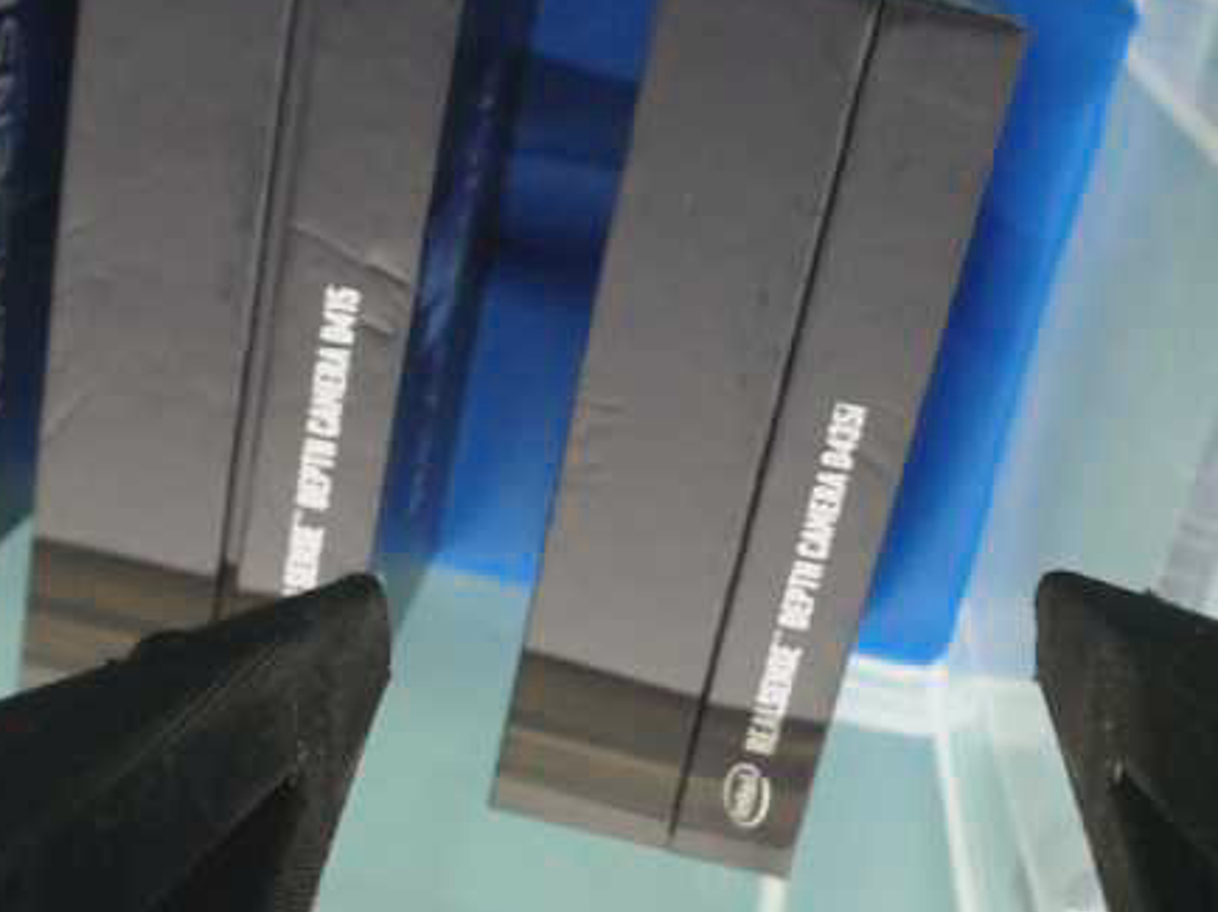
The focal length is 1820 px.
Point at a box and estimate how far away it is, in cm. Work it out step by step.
Location: (753, 85)
Edges: (583, 369), (774, 415)
Apparent size = sqrt((774 - 583)^2 + (415 - 369)^2) = 196 px
True size: about 3.0 cm
Distance = focal length * true size / apparent size = 1820 * 3.0 / 196 = 27.9 cm
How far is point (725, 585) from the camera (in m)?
0.289
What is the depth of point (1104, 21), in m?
0.330
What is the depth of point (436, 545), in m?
0.387
